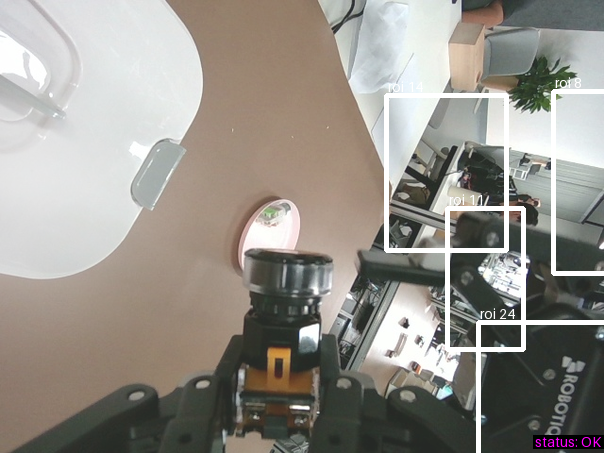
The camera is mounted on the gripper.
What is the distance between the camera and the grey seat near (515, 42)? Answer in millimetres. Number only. 2137
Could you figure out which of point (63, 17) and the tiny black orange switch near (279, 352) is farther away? point (63, 17)
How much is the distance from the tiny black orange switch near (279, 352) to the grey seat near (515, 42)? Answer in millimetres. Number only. 2635
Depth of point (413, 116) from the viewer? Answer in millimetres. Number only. 1237
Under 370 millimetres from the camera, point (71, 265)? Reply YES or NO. YES
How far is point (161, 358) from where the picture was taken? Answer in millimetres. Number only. 622
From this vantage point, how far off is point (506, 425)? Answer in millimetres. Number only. 176
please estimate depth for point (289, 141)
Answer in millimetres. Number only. 712
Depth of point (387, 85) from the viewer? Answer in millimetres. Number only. 996
